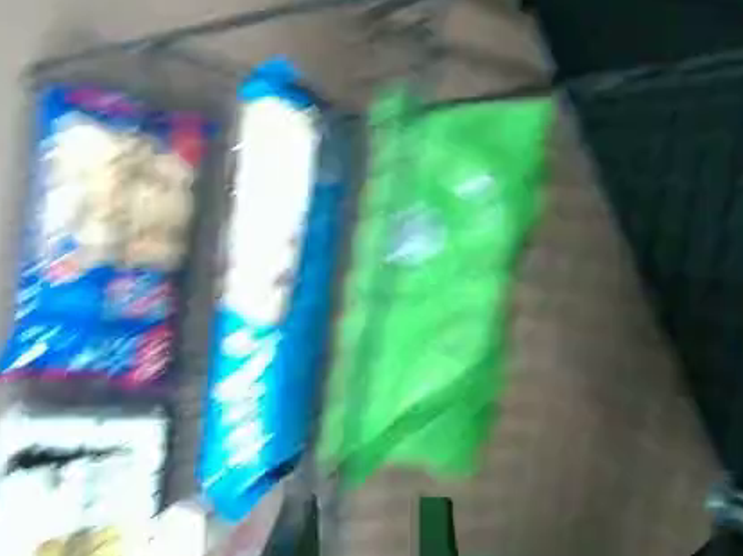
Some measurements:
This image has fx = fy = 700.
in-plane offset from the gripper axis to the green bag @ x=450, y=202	2.0 cm to the right; 7.3 cm up.
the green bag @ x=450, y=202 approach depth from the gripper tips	5.0 cm.
